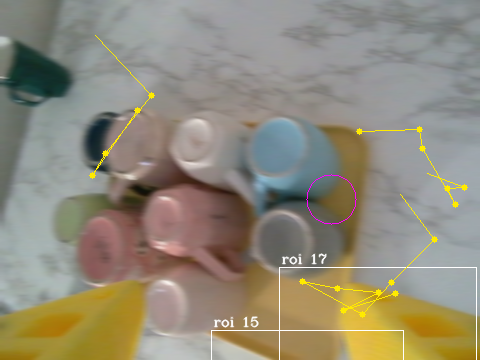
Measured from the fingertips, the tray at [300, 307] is 26.4 cm away.
